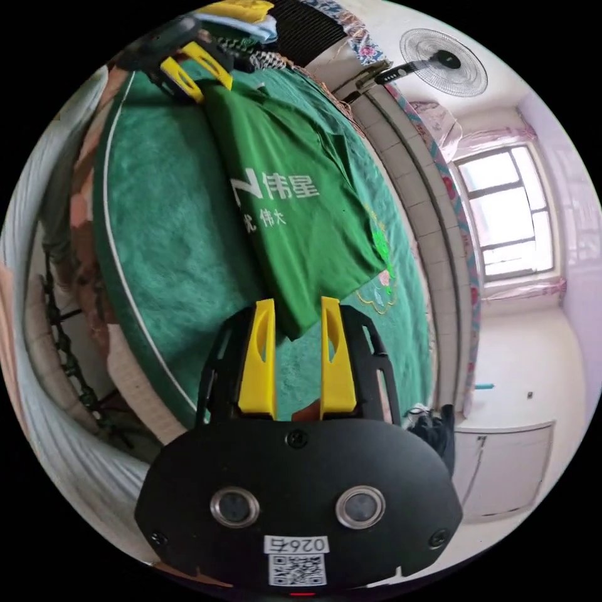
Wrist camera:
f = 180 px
How far is the spot at pixel (343, 424) from where the picture was taken? Reply in plain English. Answer: 0.048 meters from the camera.
how far is the spot at pixel (343, 424) from the spot at pixel (314, 429) in real life
Reply in plain English. Answer: That's roughly 0.010 meters.
Along the viewing direction, how far away is the spot at pixel (314, 429)? Reply in plain English. Answer: The spot at pixel (314, 429) sits about 0.047 meters away.
